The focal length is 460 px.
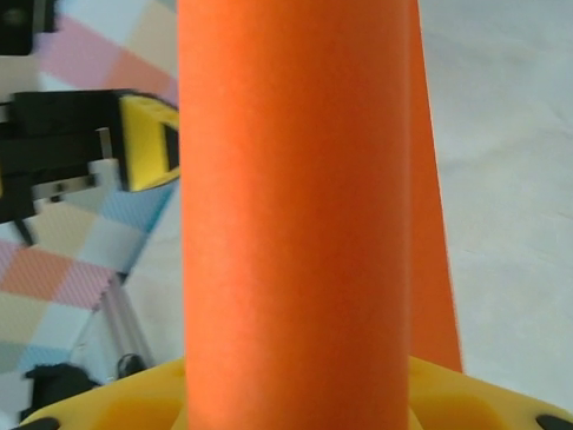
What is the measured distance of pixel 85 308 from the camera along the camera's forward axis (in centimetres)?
83.0

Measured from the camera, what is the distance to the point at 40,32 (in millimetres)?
240

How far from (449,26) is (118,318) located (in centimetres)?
63.5

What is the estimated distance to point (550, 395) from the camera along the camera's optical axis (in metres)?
0.277

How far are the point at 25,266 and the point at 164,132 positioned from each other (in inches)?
24.46

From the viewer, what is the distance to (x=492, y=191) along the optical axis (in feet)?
1.134

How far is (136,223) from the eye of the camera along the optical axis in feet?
2.671

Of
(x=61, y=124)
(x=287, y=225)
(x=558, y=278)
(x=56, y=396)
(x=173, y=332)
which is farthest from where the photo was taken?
(x=173, y=332)

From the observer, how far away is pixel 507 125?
1.160 ft

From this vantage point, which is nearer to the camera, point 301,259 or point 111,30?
point 301,259

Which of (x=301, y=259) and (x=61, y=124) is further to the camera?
(x=61, y=124)

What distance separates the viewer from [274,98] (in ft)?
0.155

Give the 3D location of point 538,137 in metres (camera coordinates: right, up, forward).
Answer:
(0.183, 0.057, 0.332)

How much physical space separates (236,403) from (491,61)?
1.337 feet

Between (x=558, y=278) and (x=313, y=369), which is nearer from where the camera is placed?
(x=313, y=369)

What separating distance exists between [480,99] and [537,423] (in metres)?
0.363

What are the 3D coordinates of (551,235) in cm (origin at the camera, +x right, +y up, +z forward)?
(17.4, -1.3, 30.4)

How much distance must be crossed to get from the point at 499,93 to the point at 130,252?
66.7cm

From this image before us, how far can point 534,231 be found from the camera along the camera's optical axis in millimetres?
313

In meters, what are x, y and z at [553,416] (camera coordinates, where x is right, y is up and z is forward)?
(0.037, -0.028, 0.064)

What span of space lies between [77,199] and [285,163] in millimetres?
778

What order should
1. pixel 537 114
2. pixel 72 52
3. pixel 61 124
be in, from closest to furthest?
pixel 61 124 < pixel 537 114 < pixel 72 52

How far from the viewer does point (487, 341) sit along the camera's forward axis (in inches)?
12.35
